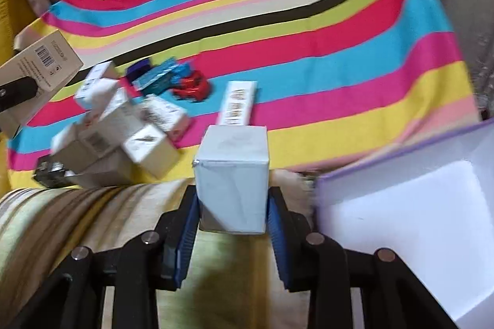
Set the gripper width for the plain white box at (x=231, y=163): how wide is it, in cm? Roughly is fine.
3 cm

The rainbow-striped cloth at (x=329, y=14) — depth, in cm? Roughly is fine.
35 cm

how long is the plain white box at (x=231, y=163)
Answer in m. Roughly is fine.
0.06 m

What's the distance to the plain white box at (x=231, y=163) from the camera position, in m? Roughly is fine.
0.10 m

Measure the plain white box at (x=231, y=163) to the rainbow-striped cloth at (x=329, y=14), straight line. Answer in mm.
355 mm

